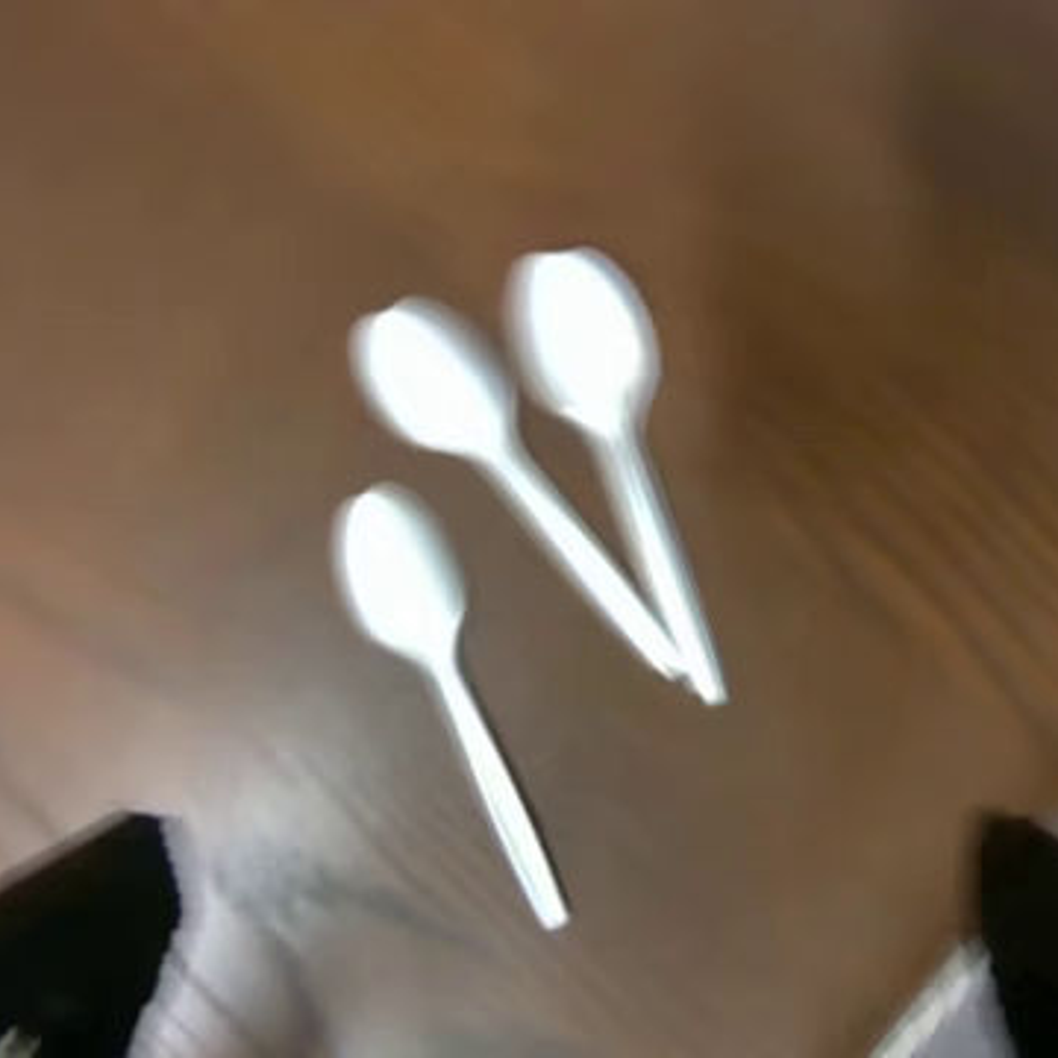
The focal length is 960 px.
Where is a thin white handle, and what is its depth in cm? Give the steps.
Position in the image: (515, 833)
Opposite edges: (442, 666), (558, 927)
Span in pixels = √((558 - 442)² + (927 - 666)²) = 286 px
Real span ≈ 10.2 cm
Distance from the camera = focal length × real span / span in pixels = 960 × 10.2 / 286 = 34.2 cm
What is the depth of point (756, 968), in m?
0.341
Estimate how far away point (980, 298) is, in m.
0.354
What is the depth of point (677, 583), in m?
0.346
